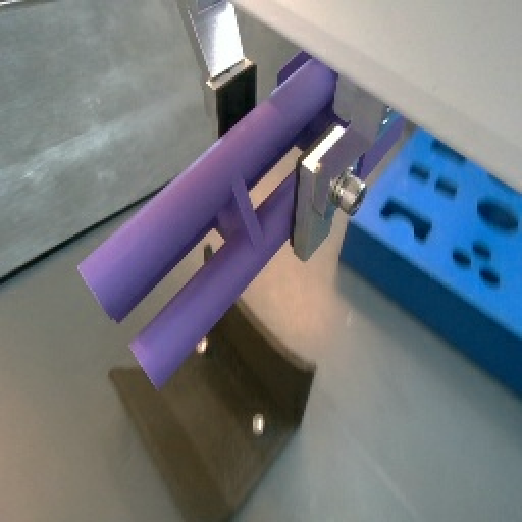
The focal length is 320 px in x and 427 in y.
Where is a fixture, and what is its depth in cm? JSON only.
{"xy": [225, 408], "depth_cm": 27.0}
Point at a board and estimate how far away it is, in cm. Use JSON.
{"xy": [449, 225], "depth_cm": 33.9}
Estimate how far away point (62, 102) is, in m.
0.37
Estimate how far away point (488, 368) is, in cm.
30.0
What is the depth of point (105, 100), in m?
0.40
